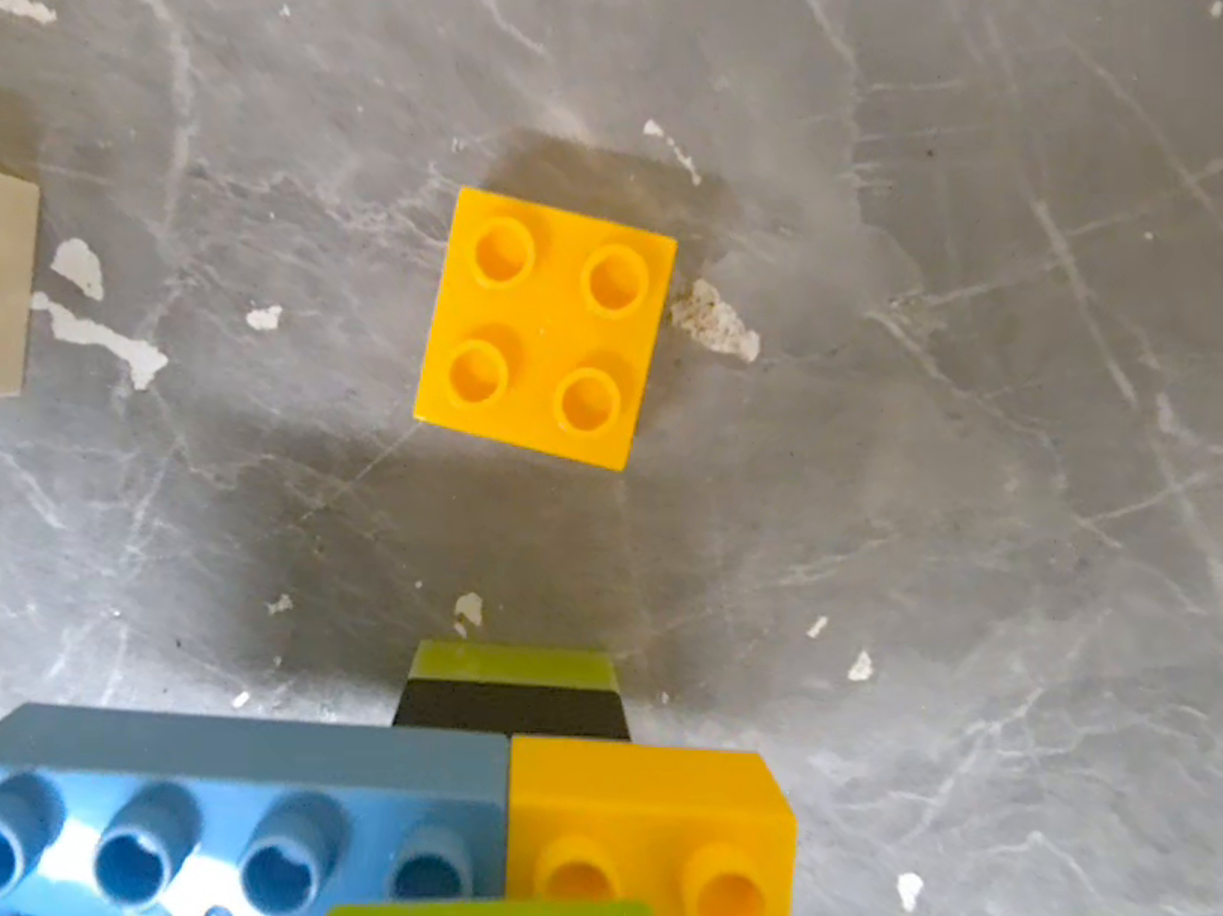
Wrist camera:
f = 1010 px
To grab the yellow lego brick seen at (x=546, y=324) from the side while staying clear of the blue brick seen at (x=155, y=850), approach from its right or left side, camera's view?
right
The blue brick seen at (x=155, y=850) would fall on which page of a book spread, right or left, if the image is printed as-is?
left
